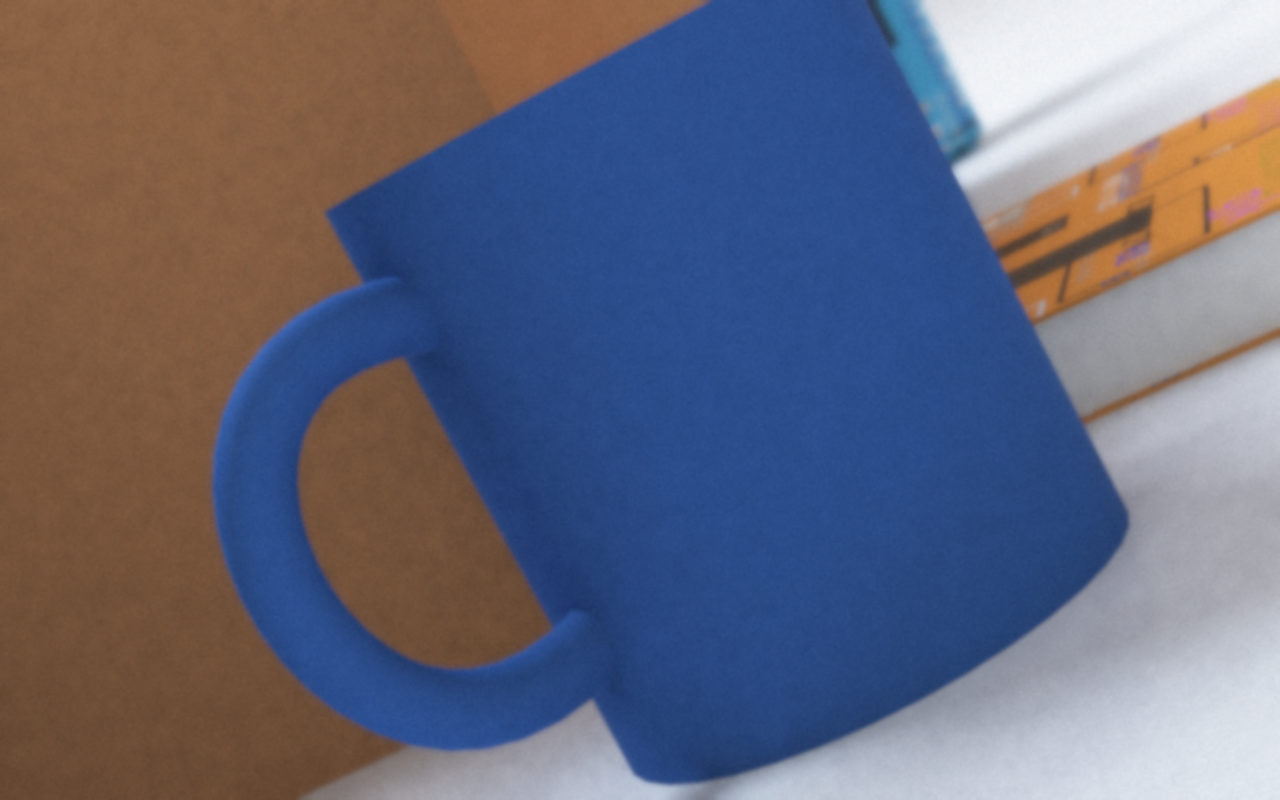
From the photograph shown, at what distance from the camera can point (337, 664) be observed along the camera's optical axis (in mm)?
270

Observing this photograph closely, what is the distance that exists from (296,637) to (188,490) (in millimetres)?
124

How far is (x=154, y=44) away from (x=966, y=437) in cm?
16.2

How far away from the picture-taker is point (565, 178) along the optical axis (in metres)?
0.267

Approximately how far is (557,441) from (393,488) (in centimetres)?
10.8

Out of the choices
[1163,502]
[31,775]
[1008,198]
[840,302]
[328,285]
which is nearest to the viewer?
[840,302]

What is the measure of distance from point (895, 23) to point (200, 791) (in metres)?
0.495

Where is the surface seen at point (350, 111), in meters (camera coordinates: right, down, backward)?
(-0.046, -0.046, -0.368)

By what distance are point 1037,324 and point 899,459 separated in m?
0.096

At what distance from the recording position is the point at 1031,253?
0.423m

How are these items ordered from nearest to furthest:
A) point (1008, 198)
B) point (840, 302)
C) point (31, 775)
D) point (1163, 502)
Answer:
point (840, 302)
point (1163, 502)
point (31, 775)
point (1008, 198)

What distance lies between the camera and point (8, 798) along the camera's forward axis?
40.6cm

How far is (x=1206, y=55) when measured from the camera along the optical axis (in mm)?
757

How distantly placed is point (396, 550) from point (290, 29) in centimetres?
8.6

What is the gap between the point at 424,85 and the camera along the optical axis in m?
0.365

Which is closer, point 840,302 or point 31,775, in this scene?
point 840,302

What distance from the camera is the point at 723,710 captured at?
0.281 metres

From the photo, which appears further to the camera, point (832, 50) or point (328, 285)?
point (328, 285)

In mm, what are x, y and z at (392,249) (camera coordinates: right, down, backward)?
(-30, -18, -282)

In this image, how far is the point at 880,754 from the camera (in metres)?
0.264

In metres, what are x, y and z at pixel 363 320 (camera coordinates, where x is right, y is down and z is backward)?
(-0.033, -0.010, -0.277)

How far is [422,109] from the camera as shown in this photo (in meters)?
0.365

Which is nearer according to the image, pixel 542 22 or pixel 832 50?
pixel 832 50
